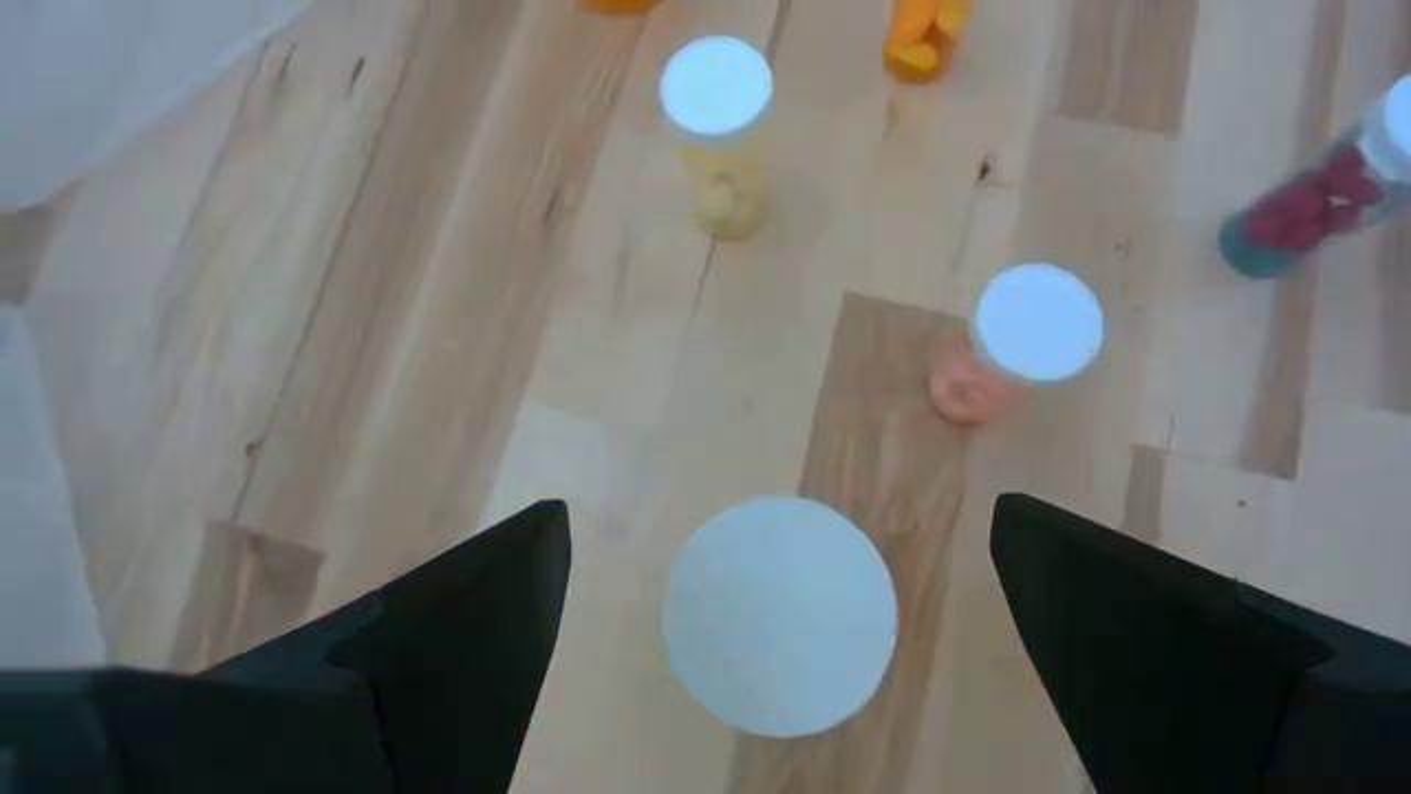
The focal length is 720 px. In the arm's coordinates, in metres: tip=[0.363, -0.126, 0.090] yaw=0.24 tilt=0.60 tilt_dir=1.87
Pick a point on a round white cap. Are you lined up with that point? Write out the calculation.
Round white cap: at (781, 596)
Going straight down, the gripper lands at: (771, 541)
Gap right in the picture ≈ 0.002 m
Gap up in the picture ≈ -0.011 m
Picture right, in the arm's axes = (cos(yaw), sin(yaw)) = (cos(0.24), sin(0.24)) = (0.971, 0.238)
Picture up, in the arm's axes = (-sin(yaw), cos(yaw)) = (-0.238, 0.971)
Move = gap right × picture right + gap up × picture up = 0.002 × (0.971, 0.238) + (-0.011) × (-0.238, 0.971) = (0.005, -0.010) m
New position = tip + move = (0.363, -0.126) + (0.005, -0.010) = (0.368, -0.136) m
Length of the move = √(0.005² + (-0.010)²) = 0.011 m
Lined up (within 0.02 m)? 0.011 < 0.02, so yes
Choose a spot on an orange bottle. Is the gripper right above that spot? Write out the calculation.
Orange bottle: at (913, 67)
Going straight down, the gripper lands at: (771, 541)
Gap right in the picture ≈ 0.051 m
Gap up in the picture ≈ 0.152 m
Picture right, in the arm's axes = (cos(yaw), sin(yaw)) = (cos(0.24), sin(0.24)) = (0.971, 0.238)
Picture up, in the arm's axes = (-sin(yaw), cos(yaw)) = (-0.238, 0.971)
Move = gap right × picture right + gap up × picture up = 0.051 × (0.971, 0.238) + 0.152 × (-0.238, 0.971) = (0.013, 0.160) m
New position = tip + move = (0.363, -0.126) + (0.013, 0.160) = (0.376, 0.034) m
Length of the move = √(0.013² + 0.160²) = 0.161 m
Lined up (within 0.02 m)? 0.161 ≥ 0.02, so no
